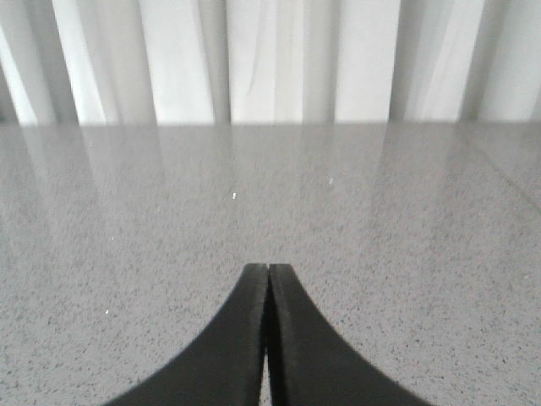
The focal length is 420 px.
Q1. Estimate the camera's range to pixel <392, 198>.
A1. 52.1cm

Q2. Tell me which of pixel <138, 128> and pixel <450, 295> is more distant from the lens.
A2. pixel <138, 128>

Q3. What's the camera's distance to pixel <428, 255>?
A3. 42.6cm

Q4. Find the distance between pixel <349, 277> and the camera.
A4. 39.6cm

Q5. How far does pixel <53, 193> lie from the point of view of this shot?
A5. 53.0cm

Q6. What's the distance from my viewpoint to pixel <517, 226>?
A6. 47.4cm

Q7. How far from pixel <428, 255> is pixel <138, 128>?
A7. 51.3cm

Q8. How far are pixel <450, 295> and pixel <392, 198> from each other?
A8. 16.8cm

